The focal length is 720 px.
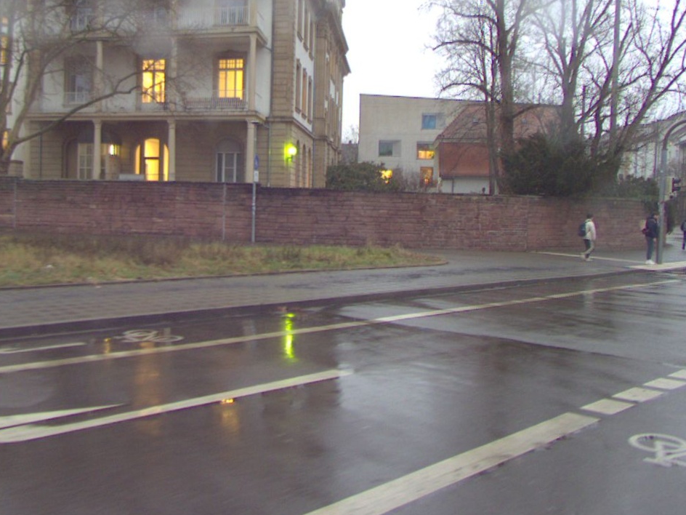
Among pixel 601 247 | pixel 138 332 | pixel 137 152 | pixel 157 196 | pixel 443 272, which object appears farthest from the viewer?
pixel 137 152

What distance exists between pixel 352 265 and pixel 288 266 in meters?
2.33

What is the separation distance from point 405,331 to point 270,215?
19.0 metres

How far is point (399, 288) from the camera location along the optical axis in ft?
49.0

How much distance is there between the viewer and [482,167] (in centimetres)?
6853

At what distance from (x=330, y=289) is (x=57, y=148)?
33.4 metres

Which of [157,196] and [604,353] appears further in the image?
[157,196]

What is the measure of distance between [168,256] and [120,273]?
2402 millimetres

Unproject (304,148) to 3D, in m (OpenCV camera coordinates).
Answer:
(-2.56, -6.89, 47.59)

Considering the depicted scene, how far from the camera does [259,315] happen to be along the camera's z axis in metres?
11.6

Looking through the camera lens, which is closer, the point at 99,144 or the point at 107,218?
the point at 107,218

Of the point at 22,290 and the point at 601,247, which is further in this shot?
the point at 601,247

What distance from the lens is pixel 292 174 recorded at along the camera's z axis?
41272 millimetres

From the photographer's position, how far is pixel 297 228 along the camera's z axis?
2893 centimetres

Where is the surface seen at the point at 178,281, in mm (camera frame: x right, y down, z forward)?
(-3189, 450, 13789)

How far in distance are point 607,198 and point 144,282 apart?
27.2 metres

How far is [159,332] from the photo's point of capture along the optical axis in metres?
9.27

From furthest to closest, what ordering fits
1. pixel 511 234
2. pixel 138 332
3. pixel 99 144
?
1. pixel 99 144
2. pixel 511 234
3. pixel 138 332

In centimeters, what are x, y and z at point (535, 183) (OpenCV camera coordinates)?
(794, -306, 3252)

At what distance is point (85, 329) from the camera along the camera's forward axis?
357 inches

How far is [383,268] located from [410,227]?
11.6m

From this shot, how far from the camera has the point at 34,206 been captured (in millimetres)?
28772

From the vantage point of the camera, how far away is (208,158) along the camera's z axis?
4110 centimetres
